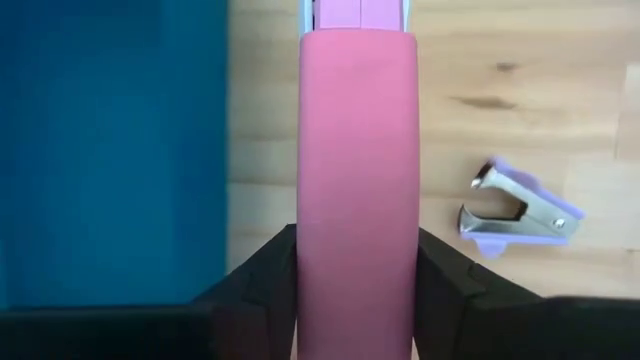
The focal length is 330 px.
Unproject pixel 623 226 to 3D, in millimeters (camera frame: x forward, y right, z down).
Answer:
(165, 157, 23)

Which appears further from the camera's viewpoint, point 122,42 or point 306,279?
point 122,42

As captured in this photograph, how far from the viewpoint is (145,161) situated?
0.203m

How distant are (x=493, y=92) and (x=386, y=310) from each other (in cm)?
13.9

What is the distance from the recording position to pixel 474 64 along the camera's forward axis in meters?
0.168

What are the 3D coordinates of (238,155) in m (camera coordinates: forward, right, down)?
(0.192, -0.047, -0.016)

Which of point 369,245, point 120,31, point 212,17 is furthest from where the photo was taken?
point 120,31

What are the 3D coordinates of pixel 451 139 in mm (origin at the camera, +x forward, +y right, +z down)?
(173, 72, -23)

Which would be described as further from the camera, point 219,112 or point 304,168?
point 219,112

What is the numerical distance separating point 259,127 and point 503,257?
0.505ft

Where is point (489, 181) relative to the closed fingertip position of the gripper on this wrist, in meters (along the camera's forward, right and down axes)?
(0.046, 0.073, -0.019)

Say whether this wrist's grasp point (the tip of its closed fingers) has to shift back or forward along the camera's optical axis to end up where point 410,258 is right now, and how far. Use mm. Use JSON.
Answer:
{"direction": "back", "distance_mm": 26}

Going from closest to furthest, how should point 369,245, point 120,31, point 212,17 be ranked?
point 369,245 → point 212,17 → point 120,31

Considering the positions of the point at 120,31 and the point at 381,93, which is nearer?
the point at 381,93

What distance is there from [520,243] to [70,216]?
0.277 metres

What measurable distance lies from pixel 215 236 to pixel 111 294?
10.1 centimetres

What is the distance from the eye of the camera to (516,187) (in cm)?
15.5

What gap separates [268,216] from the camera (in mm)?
194

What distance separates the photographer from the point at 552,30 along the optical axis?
161mm

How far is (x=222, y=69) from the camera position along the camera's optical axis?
0.589ft

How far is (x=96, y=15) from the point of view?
197 mm

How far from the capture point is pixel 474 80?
0.169 meters

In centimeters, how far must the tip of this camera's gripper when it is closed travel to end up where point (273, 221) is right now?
9.2

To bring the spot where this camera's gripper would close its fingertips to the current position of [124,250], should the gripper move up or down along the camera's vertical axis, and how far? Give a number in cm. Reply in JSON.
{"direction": "down", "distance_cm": 2.6}

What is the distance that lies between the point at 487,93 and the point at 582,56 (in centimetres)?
4.7

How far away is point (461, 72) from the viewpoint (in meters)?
0.169
